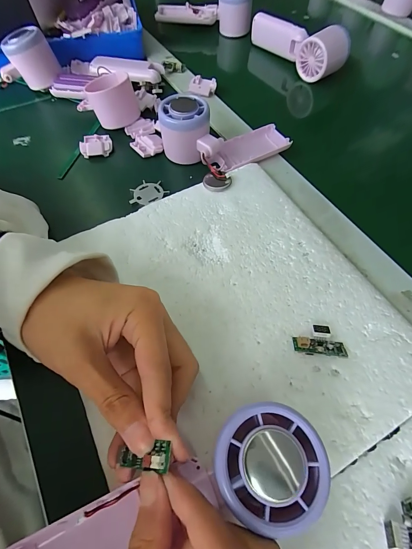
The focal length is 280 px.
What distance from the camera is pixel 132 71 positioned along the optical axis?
0.398 metres

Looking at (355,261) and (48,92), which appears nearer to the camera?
(355,261)

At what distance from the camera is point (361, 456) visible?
0.187 m

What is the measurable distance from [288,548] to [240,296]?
16.2 centimetres

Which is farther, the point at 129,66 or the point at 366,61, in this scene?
the point at 366,61

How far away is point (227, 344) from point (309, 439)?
3.51 inches

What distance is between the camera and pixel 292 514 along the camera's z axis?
0.128 metres

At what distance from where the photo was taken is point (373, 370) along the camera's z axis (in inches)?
8.18

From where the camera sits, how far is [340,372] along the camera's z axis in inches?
8.22

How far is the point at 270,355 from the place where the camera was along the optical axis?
21.5 centimetres

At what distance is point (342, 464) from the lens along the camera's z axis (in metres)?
0.184

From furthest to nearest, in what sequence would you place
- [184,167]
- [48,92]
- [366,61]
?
[366,61]
[48,92]
[184,167]

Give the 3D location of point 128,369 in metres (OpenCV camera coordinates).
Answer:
(-0.053, 0.065, 0.192)

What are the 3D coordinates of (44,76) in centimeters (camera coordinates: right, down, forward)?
(-22.0, -27.1, 38.1)

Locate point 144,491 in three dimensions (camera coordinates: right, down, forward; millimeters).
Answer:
(-30, 106, 137)

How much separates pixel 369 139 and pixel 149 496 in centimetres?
85.6

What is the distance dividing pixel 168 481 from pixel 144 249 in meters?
0.182

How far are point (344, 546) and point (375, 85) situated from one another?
821 mm

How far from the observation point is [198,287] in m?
0.243

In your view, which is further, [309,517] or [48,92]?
[48,92]

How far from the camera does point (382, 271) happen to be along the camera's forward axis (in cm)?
25.9

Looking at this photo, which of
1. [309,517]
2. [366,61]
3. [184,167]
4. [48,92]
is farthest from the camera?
[366,61]

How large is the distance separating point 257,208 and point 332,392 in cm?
17.8
